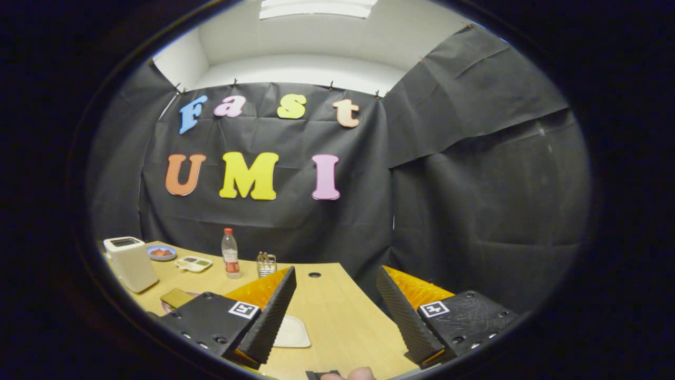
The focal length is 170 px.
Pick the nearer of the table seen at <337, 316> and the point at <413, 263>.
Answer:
table seen at <337, 316>
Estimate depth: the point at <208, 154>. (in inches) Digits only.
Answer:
31.4
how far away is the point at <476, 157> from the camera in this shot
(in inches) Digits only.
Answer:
18.4
